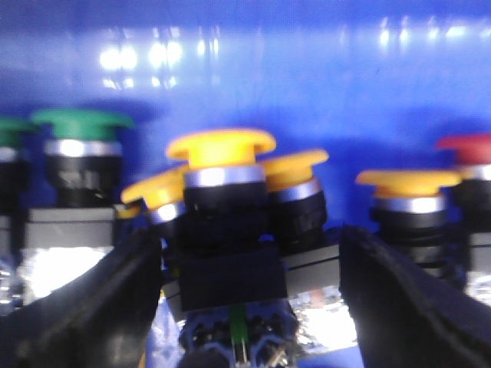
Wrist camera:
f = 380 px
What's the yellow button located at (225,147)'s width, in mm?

I'd say 11 millimeters.

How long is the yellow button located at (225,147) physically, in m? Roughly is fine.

It comes to about 0.04 meters.

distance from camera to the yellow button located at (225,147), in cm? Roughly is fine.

Close to 12 centimeters.

